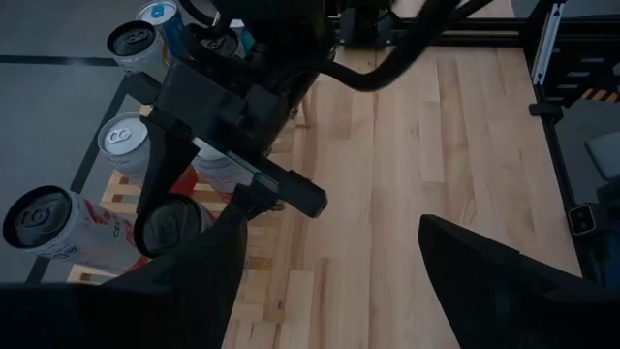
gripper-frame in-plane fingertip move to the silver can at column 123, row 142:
208 mm to the left; 21 mm down
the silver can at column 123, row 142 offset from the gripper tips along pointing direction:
222 mm
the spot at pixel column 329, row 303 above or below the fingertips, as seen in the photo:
below
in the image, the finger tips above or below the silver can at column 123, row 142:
below
